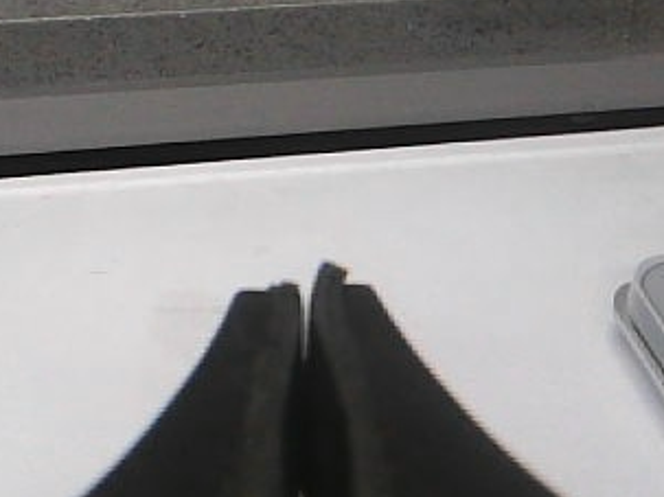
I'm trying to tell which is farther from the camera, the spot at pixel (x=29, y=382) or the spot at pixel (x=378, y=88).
The spot at pixel (x=378, y=88).
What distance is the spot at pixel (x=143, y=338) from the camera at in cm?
48.8 centimetres.
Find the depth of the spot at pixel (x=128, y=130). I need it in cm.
58.3 centimetres.
